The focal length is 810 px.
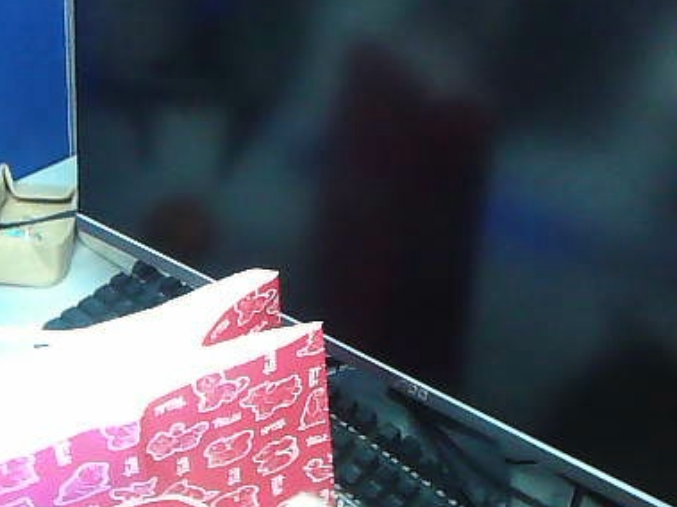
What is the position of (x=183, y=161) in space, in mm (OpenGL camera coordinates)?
(-112, 66, -577)

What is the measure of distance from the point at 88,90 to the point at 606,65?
36.3 cm

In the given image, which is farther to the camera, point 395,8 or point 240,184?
point 240,184

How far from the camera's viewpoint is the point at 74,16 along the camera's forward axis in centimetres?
55.8

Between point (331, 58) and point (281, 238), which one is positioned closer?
point (331, 58)

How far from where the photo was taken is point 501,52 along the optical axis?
431 mm

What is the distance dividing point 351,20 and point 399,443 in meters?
0.347

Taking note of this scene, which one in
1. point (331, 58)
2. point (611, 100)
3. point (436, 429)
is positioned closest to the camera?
point (611, 100)

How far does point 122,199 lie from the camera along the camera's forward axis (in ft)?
2.054

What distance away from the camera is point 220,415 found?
1.238 ft

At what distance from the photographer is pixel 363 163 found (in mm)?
506

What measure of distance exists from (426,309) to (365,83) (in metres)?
0.157

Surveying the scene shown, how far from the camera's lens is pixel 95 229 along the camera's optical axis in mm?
661

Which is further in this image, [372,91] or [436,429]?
[436,429]

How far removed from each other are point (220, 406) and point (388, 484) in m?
0.292

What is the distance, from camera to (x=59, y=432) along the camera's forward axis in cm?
33.9

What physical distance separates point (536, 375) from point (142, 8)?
0.349 m

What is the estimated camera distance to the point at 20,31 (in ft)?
2.714

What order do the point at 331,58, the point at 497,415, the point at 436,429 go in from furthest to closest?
the point at 436,429, the point at 497,415, the point at 331,58

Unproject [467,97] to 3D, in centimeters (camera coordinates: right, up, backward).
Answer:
(7.1, 8.7, -45.3)

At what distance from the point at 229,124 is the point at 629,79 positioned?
0.253m

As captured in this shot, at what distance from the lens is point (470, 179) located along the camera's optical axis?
18.76 inches

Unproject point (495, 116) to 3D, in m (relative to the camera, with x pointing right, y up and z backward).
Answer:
(0.086, 0.075, -0.450)
